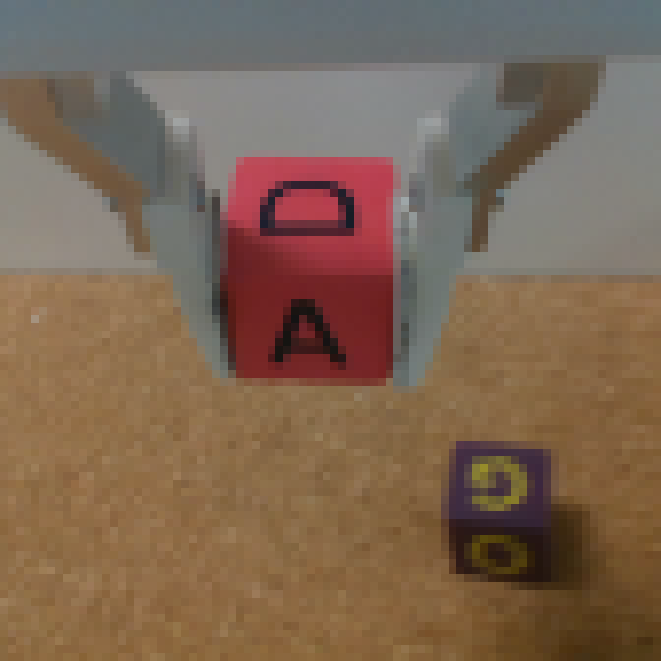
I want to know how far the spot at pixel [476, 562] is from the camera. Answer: The spot at pixel [476, 562] sits about 28.7 cm away.
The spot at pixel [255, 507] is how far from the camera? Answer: It's about 32.6 cm away.
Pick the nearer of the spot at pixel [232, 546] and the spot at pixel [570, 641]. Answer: I'd say the spot at pixel [570, 641].
